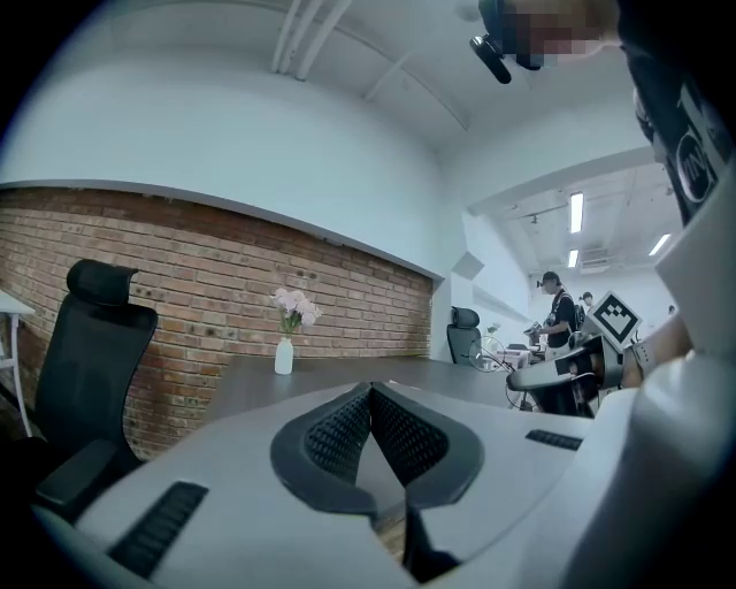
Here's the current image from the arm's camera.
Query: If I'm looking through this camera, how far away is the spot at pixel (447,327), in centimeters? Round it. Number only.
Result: 115
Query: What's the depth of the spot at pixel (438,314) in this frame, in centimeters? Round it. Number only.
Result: 143
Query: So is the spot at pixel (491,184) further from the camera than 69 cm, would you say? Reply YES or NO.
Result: YES
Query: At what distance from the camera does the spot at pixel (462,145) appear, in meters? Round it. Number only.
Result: 1.50
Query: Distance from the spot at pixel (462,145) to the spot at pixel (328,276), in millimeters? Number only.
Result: 2187
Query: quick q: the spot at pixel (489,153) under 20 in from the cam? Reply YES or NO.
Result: NO
